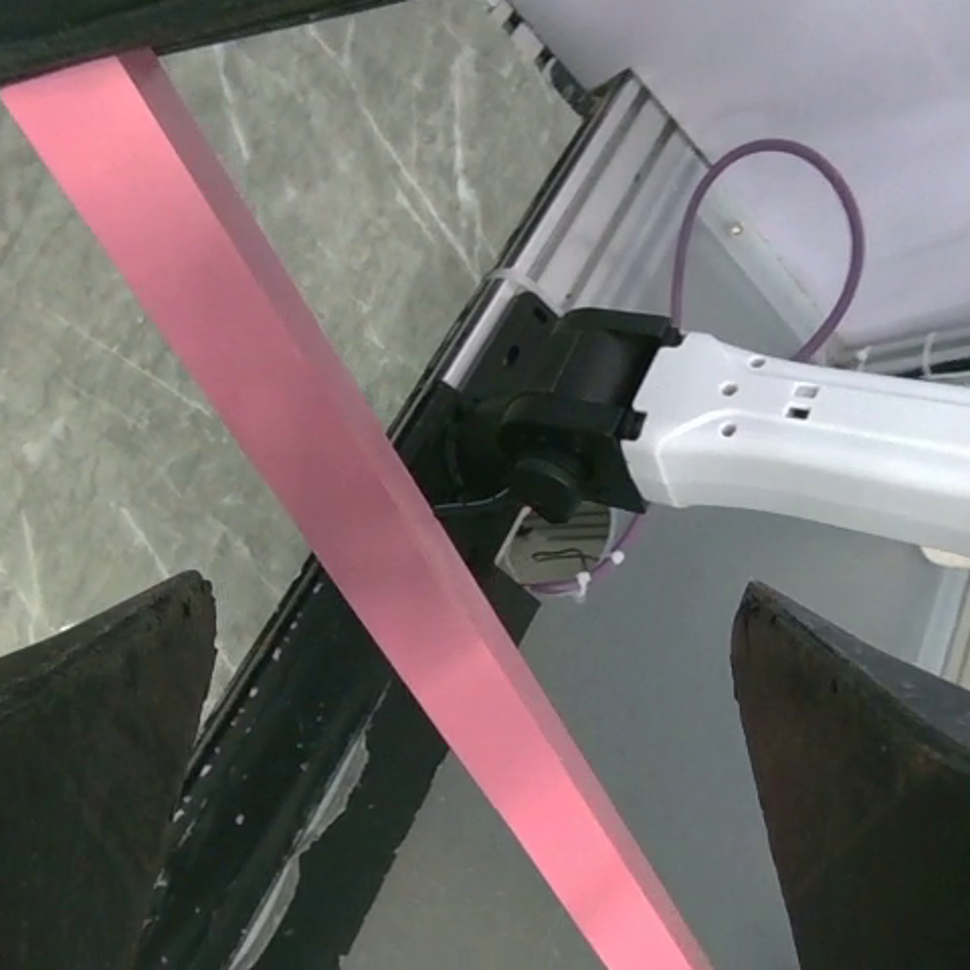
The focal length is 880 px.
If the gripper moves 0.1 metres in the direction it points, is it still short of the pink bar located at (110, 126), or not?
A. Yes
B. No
B
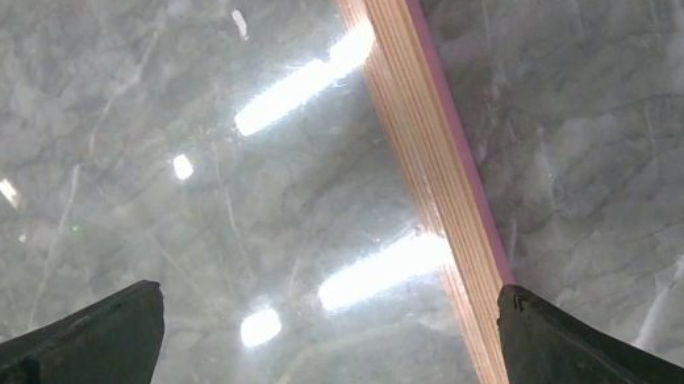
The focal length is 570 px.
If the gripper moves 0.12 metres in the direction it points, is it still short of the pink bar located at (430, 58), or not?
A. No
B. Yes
A
